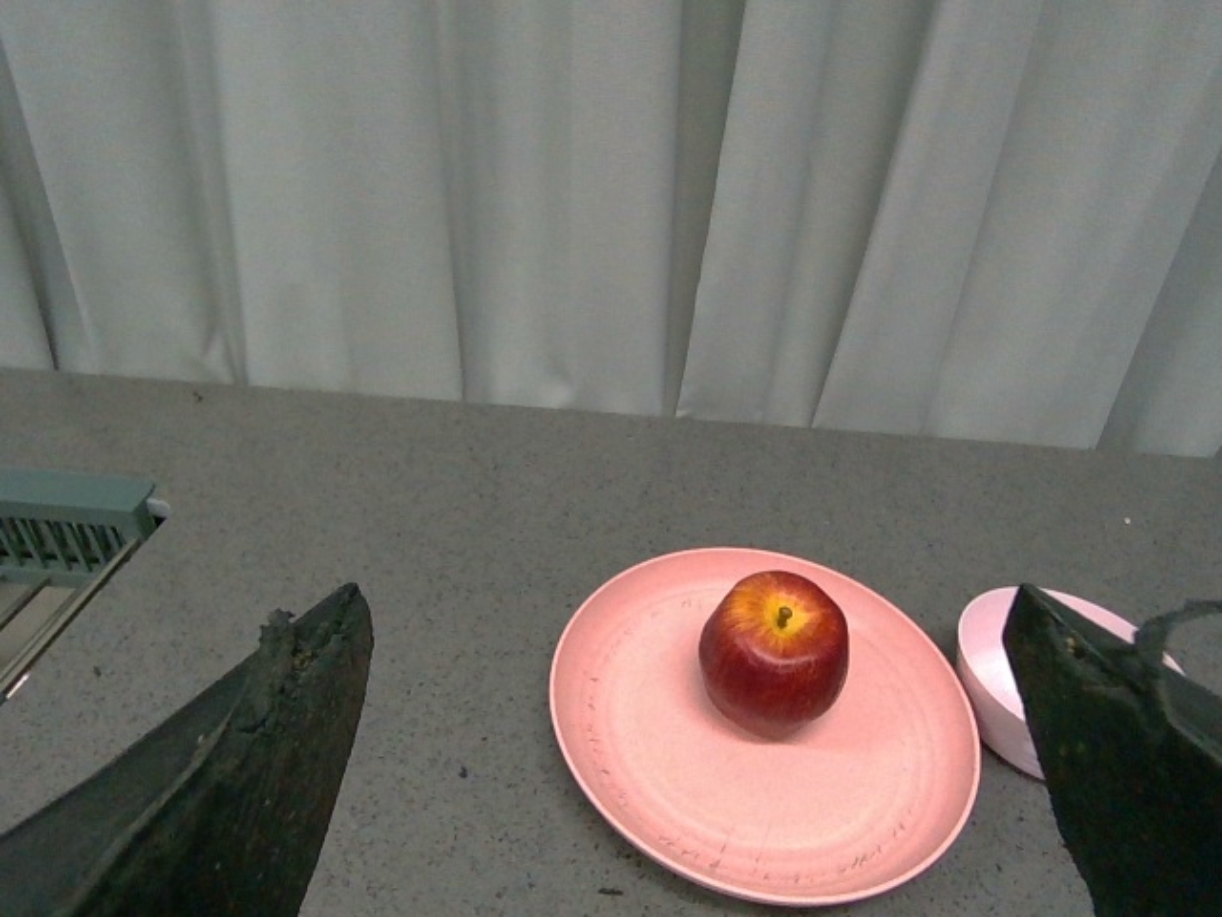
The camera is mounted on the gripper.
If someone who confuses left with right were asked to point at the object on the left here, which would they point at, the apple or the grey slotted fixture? The apple
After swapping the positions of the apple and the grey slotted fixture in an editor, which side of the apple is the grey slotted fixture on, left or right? Right
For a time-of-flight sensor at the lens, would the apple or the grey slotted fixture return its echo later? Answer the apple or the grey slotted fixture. The grey slotted fixture
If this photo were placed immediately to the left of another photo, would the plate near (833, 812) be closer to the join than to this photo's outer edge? Yes
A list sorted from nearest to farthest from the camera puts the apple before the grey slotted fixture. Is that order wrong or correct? Correct
